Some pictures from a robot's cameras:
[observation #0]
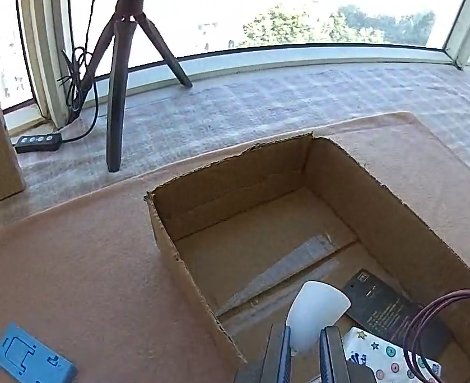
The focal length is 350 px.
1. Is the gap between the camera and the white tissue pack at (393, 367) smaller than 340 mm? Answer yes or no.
yes
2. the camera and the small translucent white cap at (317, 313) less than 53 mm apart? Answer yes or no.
no
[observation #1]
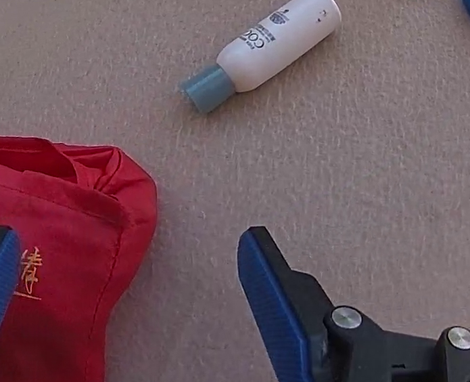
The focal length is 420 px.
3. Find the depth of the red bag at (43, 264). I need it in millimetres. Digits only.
124
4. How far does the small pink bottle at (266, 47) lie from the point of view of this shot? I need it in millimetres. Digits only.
152
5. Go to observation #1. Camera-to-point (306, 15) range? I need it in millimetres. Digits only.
152
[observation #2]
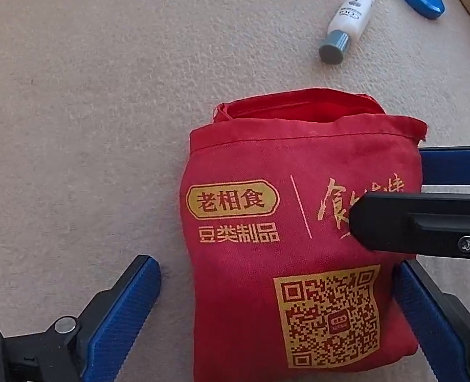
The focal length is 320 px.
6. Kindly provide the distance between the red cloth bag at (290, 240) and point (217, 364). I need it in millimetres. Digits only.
51
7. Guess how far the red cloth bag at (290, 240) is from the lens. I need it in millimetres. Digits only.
93
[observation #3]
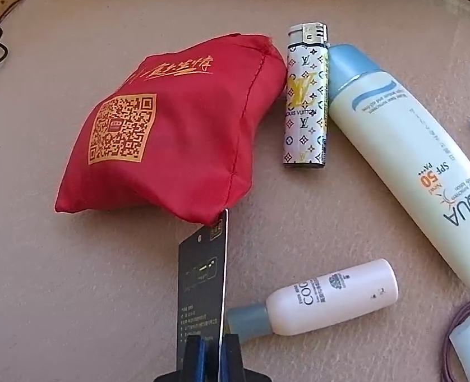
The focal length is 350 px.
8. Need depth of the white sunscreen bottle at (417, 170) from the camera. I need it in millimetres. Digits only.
141
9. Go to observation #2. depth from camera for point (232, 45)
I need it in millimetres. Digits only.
156
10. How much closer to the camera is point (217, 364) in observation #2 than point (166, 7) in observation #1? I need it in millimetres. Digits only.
80
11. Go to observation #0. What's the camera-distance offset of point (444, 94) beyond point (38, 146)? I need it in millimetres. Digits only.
194
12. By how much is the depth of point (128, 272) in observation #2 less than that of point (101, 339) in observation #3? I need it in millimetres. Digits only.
48
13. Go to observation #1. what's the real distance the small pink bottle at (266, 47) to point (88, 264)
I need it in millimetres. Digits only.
101
